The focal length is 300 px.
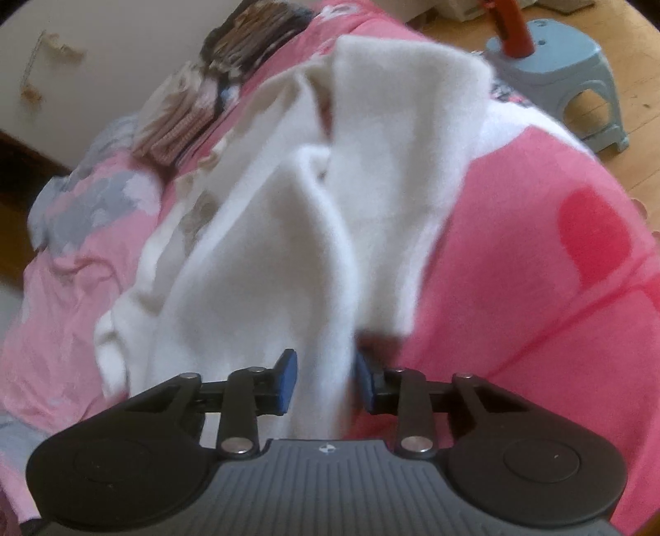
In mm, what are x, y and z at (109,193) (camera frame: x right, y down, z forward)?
(-535, -216, 598)

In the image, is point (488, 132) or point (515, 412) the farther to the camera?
point (488, 132)

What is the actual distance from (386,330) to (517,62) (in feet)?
2.134

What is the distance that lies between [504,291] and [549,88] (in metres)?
0.593

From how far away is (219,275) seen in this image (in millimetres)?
216

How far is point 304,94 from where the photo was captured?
24.4 centimetres

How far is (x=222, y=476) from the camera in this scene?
48 millimetres

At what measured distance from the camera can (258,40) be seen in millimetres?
586

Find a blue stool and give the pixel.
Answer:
[578,78]

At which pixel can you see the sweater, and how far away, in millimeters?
(288, 230), 188 millimeters

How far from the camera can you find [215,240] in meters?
0.235

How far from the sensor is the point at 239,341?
0.681 ft

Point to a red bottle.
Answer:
[512, 29]

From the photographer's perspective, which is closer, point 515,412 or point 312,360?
point 515,412

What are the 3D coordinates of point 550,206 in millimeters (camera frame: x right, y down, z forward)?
(114, -39, 129)

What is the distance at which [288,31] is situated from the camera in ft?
1.908

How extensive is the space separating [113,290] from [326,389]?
1.919 ft

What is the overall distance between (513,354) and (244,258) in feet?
0.559

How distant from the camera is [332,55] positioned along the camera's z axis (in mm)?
246

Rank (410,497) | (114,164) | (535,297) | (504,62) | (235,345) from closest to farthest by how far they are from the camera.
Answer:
1. (410,497)
2. (535,297)
3. (235,345)
4. (504,62)
5. (114,164)
